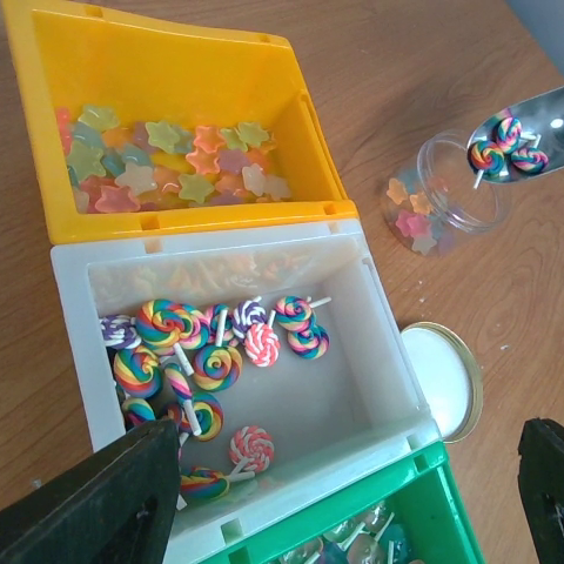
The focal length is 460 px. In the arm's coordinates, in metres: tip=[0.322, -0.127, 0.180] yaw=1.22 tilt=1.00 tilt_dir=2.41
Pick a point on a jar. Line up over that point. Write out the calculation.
Jar: at (436, 205)
Spot straight below the gripper: (192, 482)
Gap right in the picture ≈ 0.140 m
Gap up in the picture ≈ 0.188 m
Picture right, in the arm's axes = (cos(yaw), sin(yaw)) = (cos(1.22), sin(1.22)) = (0.344, 0.939)
Picture up, in the arm's axes = (-sin(yaw), cos(yaw)) = (-0.939, 0.344)
Move = gap right × picture right + gap up × picture up = 0.140 × (0.344, 0.939) + 0.188 × (-0.939, 0.344) = (-0.128, 0.196) m
New position = tip + move = (0.322, -0.127) + (-0.128, 0.196) = (0.194, 0.069) m
Length of the move = √((-0.128)² + 0.196²) = 0.234 m
Already lined up (within 0.02 m)? 0.234 ≥ 0.02, so no
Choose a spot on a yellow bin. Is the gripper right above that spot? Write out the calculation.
Yellow bin: at (78, 53)
Spot straight below the gripper: (192, 482)
Gap right in the picture ≈ -0.092 m
Gap up in the picture ≈ 0.190 m
Picture right, in the arm's axes = (cos(yaw), sin(yaw)) = (cos(1.22), sin(1.22)) = (0.344, 0.939)
Picture up, in the arm's axes = (-sin(yaw), cos(yaw)) = (-0.939, 0.344)
Move = gap right × picture right + gap up × picture up = -0.092 × (0.344, 0.939) + 0.190 × (-0.939, 0.344) = (-0.210, -0.021) m
New position = tip + move = (0.322, -0.127) + (-0.210, -0.021) = (0.112, -0.148) m
Length of the move = √((-0.210)² + (-0.021)²) = 0.211 m
Lined up (within 0.02 m)? 0.211 ≥ 0.02, so no
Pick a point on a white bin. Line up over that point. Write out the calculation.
White bin: at (344, 414)
Spot straight below the gripper: (192, 482)
Gap right in the picture ≈ 0.092 m
Gap up in the picture ≈ 0.043 m
Picture right, in the arm's axes = (cos(yaw), sin(yaw)) = (cos(1.22), sin(1.22)) = (0.344, 0.939)
Picture up, in the arm's axes = (-sin(yaw), cos(yaw)) = (-0.939, 0.344)
Move = gap right × picture right + gap up × picture up = 0.092 × (0.344, 0.939) + 0.043 × (-0.939, 0.344) = (-0.009, 0.101) m
New position = tip + move = (0.322, -0.127) + (-0.009, 0.101) = (0.313, -0.026) m
Length of the move = √((-0.009)² + 0.101²) = 0.101 m
Already lined up (within 0.02 m)? 0.101 ≥ 0.02, so no
